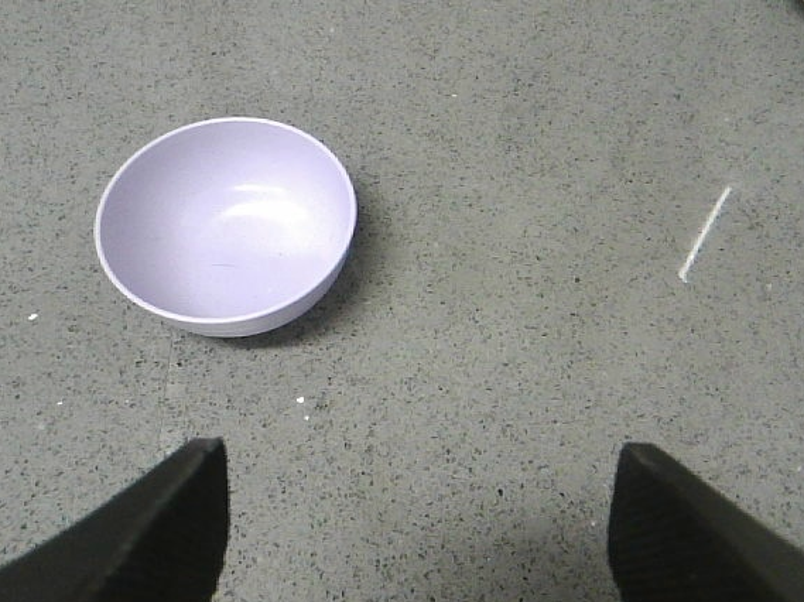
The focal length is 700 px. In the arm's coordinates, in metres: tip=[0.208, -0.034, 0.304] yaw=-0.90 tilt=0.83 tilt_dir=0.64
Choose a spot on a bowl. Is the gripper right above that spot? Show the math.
Bowl: pixel (223, 226)
Where the gripper would land: (394, 600)
Error right in the picture ≈ -0.108 m
Error up in the picture ≈ 0.205 m
Picture right, in the arm's axes = (cos(yaw), sin(yaw)) = (cos(-0.90), sin(-0.90)) = (0.622, -0.783)
Picture up, in the arm's axes = (-sin(yaw), cos(yaw)) = (0.783, 0.622)
Move = error right · picture right + error up · picture up = -0.108 · (0.622, -0.783) + 0.205 · (0.783, 0.622) = (0.093, 0.212) m
Goal = tip + move = (0.208, -0.034) + (0.093, 0.212) = (0.301, 0.178) m
Distance to move = √(0.093² + 0.212²) = 0.232 m
Lined up (within 0.02 m)? 0.232 ≥ 0.02, so no
